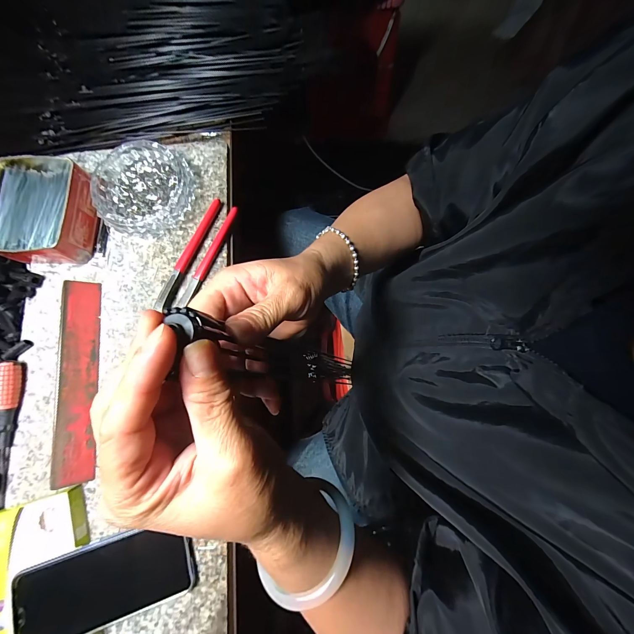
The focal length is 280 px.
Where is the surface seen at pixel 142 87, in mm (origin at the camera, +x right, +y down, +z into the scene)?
(-251, -330, 407)

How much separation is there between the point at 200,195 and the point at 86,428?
1.050 ft

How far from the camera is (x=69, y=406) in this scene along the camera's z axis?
0.321 meters

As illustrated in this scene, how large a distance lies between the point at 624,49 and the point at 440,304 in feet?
0.622

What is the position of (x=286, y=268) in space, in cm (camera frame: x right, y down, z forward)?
(-2.0, -3.2, 19.0)

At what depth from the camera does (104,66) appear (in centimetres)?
40.7

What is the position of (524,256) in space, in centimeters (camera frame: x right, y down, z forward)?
(15.1, -4.4, 20.6)

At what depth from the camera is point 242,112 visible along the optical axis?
413 mm

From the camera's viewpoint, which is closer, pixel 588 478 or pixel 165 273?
pixel 588 478

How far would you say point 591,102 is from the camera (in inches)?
6.67

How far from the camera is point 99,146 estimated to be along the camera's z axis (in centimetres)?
40.7

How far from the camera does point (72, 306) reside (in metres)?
0.341

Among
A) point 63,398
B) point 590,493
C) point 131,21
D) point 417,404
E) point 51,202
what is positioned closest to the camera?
point 590,493

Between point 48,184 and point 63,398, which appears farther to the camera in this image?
point 48,184

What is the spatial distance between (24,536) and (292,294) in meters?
0.391

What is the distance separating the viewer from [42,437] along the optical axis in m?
0.334

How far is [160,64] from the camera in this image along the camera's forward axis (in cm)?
41.0

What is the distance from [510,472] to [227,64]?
57.5 centimetres

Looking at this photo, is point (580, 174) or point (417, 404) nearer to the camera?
point (580, 174)

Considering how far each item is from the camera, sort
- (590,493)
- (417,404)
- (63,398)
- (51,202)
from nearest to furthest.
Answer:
1. (590,493)
2. (417,404)
3. (63,398)
4. (51,202)

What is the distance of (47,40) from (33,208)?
25.8 cm

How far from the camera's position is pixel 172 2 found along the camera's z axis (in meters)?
0.413

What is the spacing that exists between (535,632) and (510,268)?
212mm
